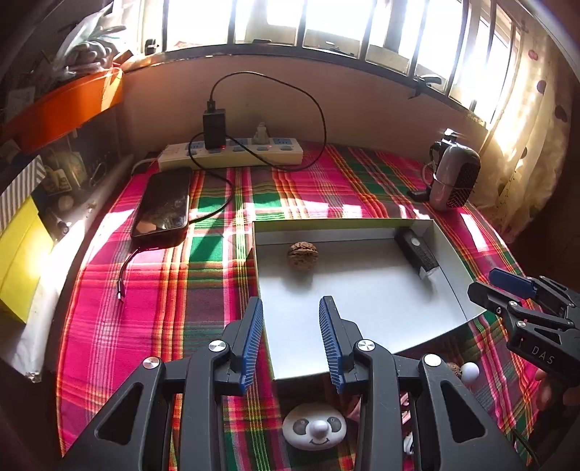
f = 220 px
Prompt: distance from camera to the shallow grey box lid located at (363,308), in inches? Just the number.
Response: 8.0

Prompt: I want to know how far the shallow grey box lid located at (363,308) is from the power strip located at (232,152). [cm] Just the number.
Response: 31.0

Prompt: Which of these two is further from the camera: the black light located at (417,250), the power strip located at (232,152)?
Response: power strip

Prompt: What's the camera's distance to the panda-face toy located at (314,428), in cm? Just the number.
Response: 10.9

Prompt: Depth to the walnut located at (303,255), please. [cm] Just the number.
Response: 21.2

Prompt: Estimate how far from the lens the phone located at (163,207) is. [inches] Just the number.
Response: 9.9

